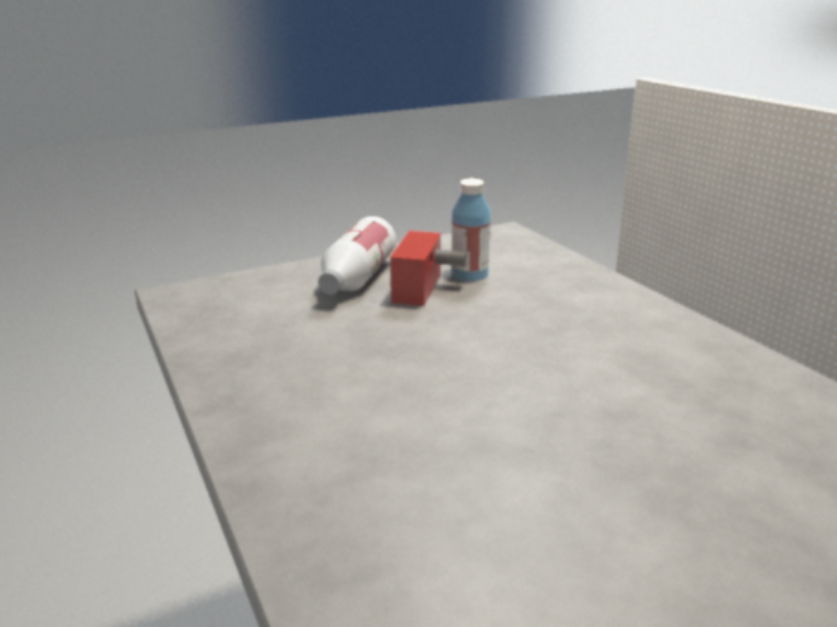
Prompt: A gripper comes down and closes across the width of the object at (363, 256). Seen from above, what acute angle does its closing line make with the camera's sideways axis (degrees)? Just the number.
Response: 16

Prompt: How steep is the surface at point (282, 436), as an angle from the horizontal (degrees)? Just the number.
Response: 0

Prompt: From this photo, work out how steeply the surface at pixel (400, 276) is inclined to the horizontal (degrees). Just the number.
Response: 90

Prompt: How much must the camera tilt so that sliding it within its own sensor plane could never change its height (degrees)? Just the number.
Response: 64

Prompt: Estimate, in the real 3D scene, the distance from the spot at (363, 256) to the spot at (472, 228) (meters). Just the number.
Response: 0.153

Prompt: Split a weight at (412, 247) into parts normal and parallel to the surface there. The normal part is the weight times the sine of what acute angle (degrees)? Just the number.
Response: 90

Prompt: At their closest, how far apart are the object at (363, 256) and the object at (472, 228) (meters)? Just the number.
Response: 0.087

